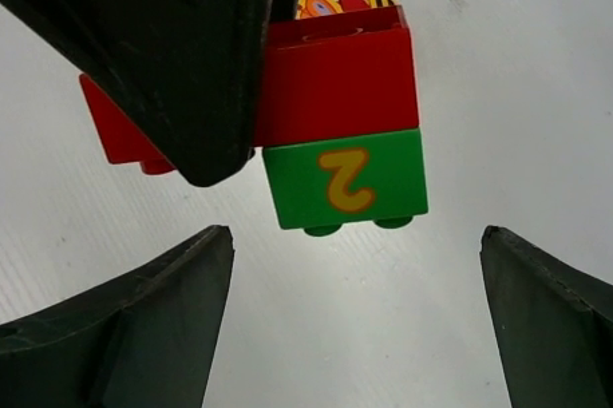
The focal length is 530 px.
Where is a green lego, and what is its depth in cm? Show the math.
Location: (327, 185)
Opposite edges: (273, 195), (424, 175)
Apparent size = sqrt((424 - 273)^2 + (195 - 175)^2) = 152 px
True size ≈ 3.1 cm
Distance = focal length * true size / apparent size = 530 * 3.1 / 152 = 10.8 cm
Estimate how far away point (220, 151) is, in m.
0.098
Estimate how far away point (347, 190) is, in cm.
10.6
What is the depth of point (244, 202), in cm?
32.8
